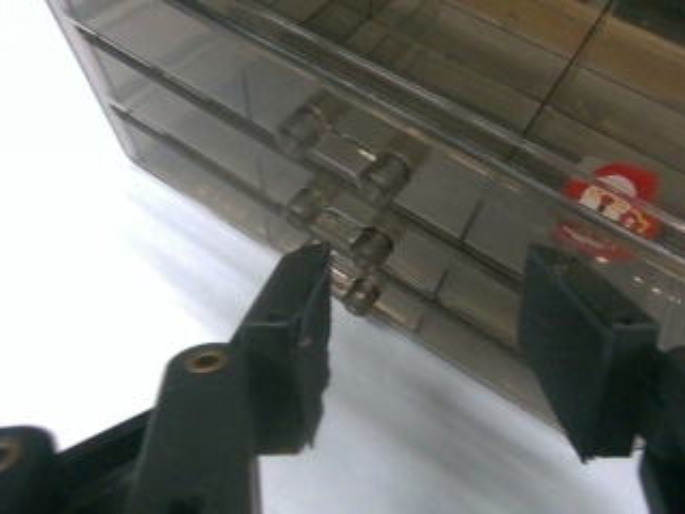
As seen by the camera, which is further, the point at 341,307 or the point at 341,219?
the point at 341,307

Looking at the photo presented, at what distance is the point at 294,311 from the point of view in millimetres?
75

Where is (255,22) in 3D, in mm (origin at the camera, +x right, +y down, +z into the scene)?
(-21, -58, 117)

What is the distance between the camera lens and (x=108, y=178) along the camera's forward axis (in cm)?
21.7

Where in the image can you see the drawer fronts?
(570, 138)

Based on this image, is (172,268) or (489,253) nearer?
(489,253)

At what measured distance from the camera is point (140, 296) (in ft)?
0.623

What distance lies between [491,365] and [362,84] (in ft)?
0.349

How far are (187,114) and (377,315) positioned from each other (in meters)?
0.101

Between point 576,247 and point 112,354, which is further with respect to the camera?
point 112,354

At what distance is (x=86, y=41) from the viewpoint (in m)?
0.165

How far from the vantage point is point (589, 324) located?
7.0 centimetres

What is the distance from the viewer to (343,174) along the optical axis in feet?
0.432

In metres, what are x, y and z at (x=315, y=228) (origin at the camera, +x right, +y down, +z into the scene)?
(-0.008, -0.010, 0.156)

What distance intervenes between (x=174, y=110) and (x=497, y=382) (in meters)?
0.150

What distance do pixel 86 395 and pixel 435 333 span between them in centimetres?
12.6

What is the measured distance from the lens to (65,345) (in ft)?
0.588

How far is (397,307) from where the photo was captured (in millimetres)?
172
